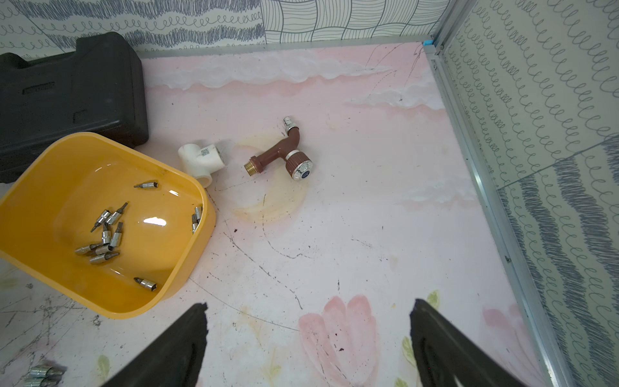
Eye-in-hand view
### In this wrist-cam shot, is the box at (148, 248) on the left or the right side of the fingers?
Hmm, left.

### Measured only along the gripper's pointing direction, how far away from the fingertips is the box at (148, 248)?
About 178 millimetres, forward only.

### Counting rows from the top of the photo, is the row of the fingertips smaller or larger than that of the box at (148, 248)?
The row number is larger for the fingertips.

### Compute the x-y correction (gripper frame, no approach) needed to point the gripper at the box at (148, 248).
It's 229 millimetres left and 123 millimetres down in the gripper's frame.

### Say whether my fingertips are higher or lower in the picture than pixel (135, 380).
The fingertips are higher in the picture.

